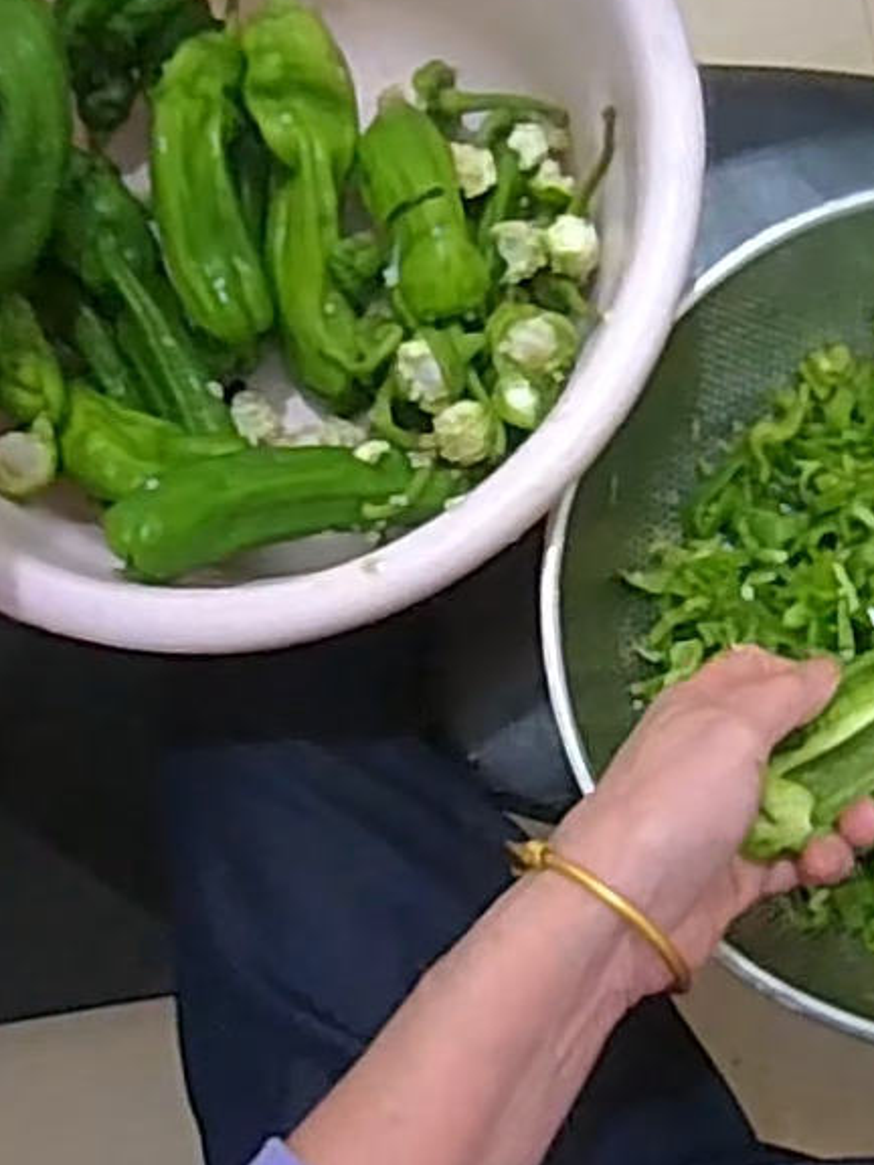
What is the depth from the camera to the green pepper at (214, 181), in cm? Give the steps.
Opposite edges: (188, 37), (231, 368)
Physical size across the view ≈ 13.4 cm
Apparent size = √((231 − 188)² + (368 − 37)²) = 334 px
Focal length ≈ 1340 px
Depth = focal length × physical size ÷ apparent size = 1340 × 13.4 ÷ 334 = 53.8 cm
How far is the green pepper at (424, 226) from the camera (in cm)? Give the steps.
Opposite edges: (385, 98), (457, 325)
Physical size across the view ≈ 9.4 cm
Apparent size = √((457 − 385)² + (325 − 98)²) = 238 px
Depth = focal length × physical size ÷ apparent size = 1340 × 9.4 ÷ 238 = 52.9 cm
